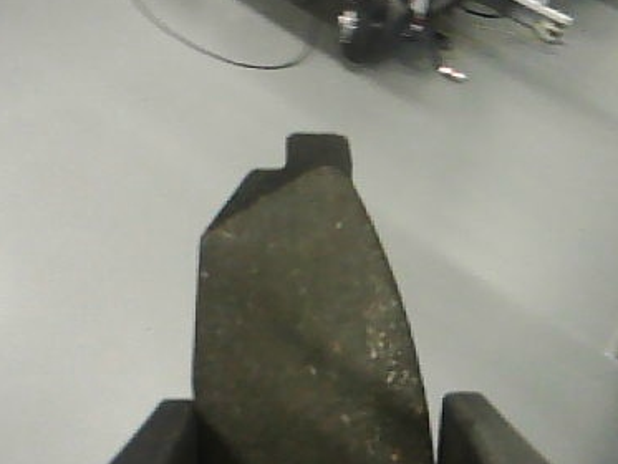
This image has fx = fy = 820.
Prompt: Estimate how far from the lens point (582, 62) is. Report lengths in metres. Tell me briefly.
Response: Close to 2.46m.

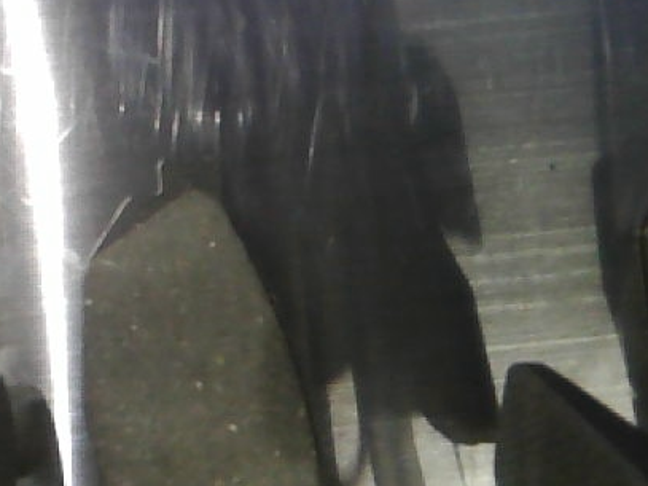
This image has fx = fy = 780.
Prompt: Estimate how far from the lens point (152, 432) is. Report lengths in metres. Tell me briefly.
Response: Close to 0.12m.

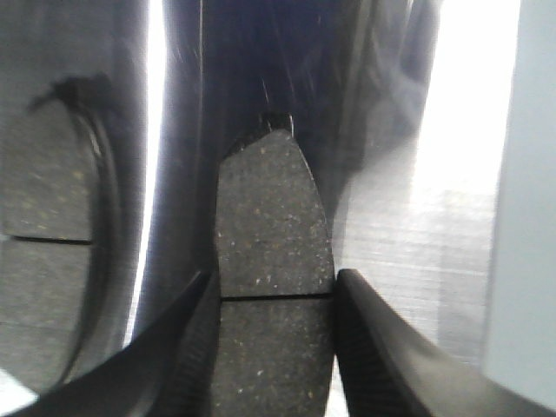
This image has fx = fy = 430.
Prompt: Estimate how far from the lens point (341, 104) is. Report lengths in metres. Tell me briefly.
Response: Close to 0.16m.

